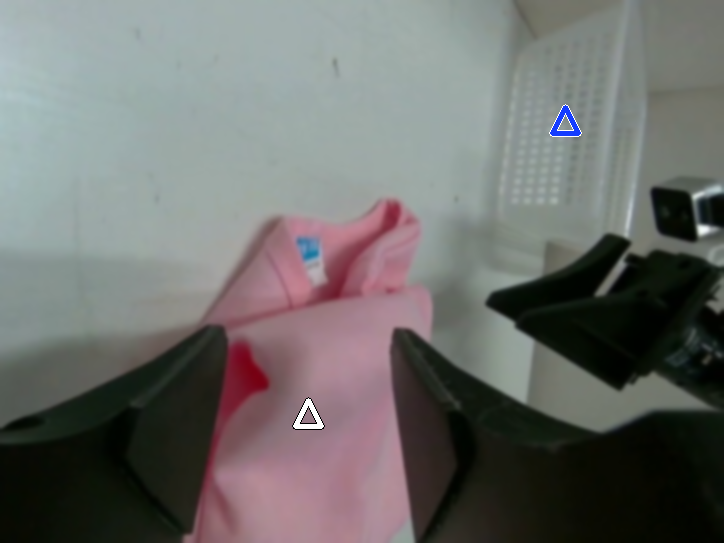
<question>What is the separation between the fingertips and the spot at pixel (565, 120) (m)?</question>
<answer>The gap from the gripper tips to the spot at pixel (565, 120) is around 0.431m.</answer>
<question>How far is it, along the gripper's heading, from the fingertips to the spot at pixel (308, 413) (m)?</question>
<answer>In the gripper's forward direction, the gap from the tips to the spot at pixel (308, 413) measures 0.015m.</answer>
